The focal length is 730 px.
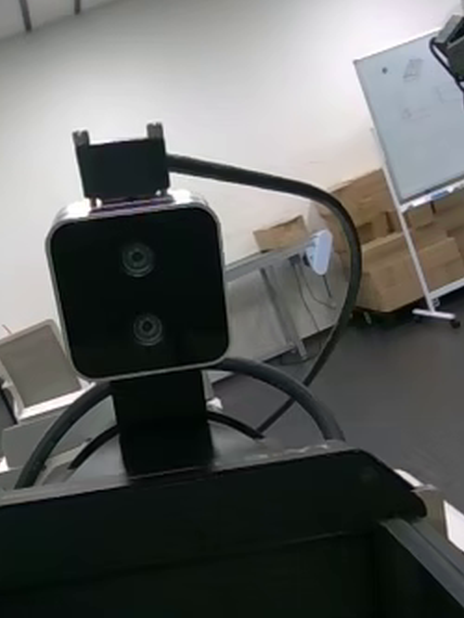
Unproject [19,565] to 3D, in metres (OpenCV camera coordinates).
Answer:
(-0.047, 0.056, 0.156)

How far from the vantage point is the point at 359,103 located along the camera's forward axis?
5003 mm

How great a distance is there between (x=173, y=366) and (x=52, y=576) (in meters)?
0.059

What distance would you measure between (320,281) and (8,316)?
2.077 m

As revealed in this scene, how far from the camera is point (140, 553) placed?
0.160m

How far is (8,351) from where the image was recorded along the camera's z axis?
13.951ft

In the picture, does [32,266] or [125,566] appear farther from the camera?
[32,266]

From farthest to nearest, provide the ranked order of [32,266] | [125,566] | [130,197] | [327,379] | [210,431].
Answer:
[32,266] > [327,379] > [210,431] > [130,197] > [125,566]

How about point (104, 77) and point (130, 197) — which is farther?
point (104, 77)

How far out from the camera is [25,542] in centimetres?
15.7

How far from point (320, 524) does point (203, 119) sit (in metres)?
4.876

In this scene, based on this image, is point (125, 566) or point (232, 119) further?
point (232, 119)

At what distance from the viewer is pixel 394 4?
16.509 feet

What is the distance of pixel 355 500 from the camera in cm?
16.5

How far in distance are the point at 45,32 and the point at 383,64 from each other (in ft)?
6.939

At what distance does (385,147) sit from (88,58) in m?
1.962

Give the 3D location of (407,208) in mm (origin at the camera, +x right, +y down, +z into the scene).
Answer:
(1076, -608, 4531)

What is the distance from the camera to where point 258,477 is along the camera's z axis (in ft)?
0.537

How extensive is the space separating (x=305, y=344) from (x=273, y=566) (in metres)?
4.890

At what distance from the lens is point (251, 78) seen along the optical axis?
4.910m

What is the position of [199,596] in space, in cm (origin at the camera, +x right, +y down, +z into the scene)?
(-0.7, 6.6, 16.3)

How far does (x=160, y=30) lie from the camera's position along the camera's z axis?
484.1 centimetres

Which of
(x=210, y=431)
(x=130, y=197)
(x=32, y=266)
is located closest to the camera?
(x=130, y=197)
